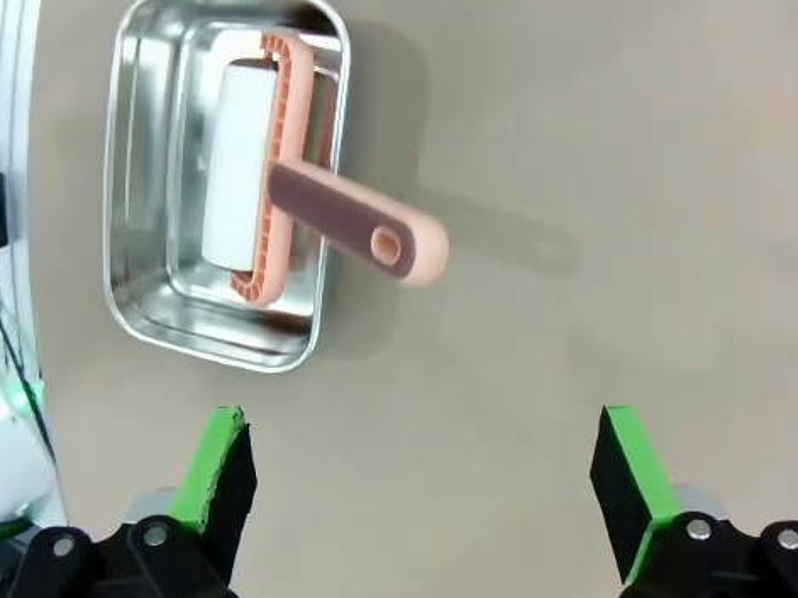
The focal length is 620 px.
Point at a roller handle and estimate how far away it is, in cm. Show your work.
Pixel: (395, 238)
Edge pixels: (342, 248), (371, 190)
Span in pixels = sqrt((371 - 342)^2 + (248 - 190)^2) = 65 px
True span: about 2.4 cm
Depth = focal length * true span / span in pixels = 620 * 2.4 / 65 = 22.9 cm
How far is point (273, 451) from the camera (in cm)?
38.2
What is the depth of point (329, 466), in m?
0.38
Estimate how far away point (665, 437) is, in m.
0.34
